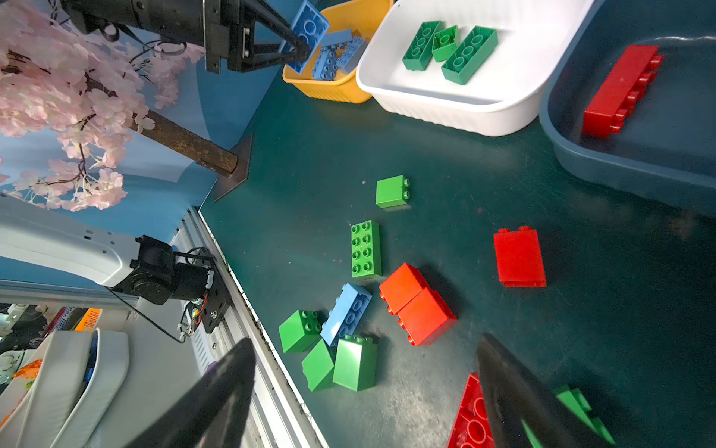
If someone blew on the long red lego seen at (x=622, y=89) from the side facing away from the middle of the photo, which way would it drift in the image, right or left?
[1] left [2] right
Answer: 1
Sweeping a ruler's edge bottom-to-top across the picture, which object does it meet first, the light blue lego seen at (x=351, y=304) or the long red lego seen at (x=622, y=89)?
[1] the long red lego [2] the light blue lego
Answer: 2
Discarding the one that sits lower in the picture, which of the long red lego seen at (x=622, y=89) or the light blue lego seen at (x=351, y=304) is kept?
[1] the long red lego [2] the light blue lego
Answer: 1
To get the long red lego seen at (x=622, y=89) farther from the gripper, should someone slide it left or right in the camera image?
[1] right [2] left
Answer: 1
